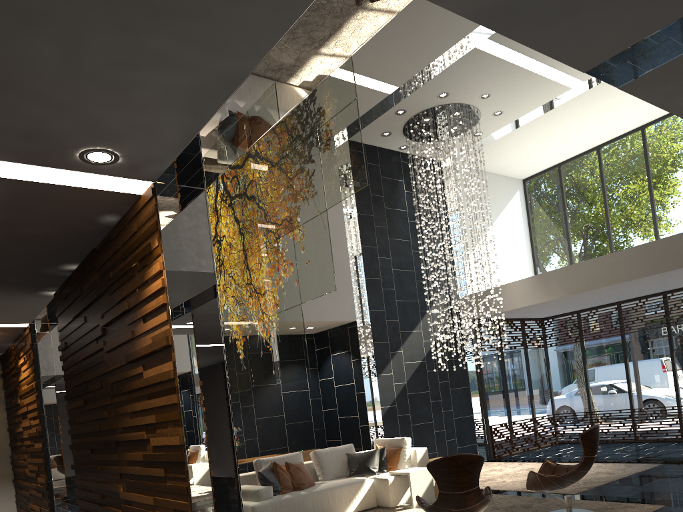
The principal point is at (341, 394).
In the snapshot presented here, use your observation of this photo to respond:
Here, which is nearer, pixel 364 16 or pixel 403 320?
pixel 364 16

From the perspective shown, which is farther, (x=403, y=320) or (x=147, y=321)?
(x=403, y=320)

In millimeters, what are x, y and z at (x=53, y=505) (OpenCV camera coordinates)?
(-3348, 1299, 6691)

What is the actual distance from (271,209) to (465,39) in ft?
15.6

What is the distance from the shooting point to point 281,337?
4.63 metres

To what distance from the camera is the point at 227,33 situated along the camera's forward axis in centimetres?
206

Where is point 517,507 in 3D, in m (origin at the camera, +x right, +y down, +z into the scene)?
(2.04, 1.31, 6.67)

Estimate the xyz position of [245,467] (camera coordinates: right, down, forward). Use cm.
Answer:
(-161, 122, 960)

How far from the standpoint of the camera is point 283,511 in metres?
6.74

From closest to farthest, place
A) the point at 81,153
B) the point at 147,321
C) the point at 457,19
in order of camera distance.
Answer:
the point at 81,153 < the point at 147,321 < the point at 457,19

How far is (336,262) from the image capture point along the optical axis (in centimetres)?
949

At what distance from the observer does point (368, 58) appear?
24.9 feet

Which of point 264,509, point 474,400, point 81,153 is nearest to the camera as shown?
point 81,153

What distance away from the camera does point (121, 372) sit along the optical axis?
13.1 ft

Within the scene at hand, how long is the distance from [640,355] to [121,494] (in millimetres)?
10244

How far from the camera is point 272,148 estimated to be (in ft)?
14.8

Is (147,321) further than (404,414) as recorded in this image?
No

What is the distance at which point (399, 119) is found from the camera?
9.38m

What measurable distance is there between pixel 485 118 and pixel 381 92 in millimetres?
2216

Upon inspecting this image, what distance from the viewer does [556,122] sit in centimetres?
1017

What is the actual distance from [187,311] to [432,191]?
777 cm

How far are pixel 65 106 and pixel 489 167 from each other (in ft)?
35.9

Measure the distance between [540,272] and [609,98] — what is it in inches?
152
